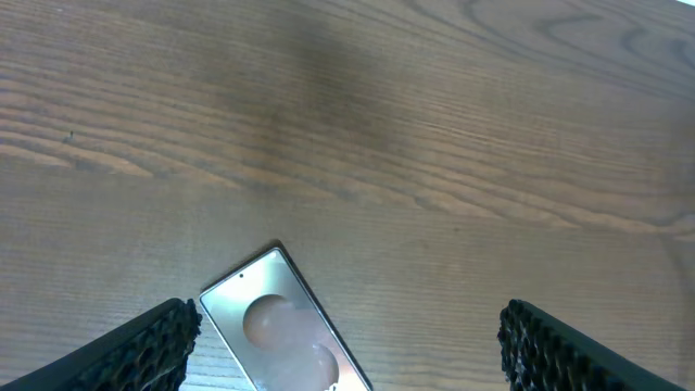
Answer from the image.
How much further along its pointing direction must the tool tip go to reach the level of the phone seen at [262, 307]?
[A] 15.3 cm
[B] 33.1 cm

[A]

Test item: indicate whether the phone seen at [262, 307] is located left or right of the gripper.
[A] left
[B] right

[A]

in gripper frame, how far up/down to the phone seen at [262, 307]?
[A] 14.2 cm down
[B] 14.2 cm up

[A]

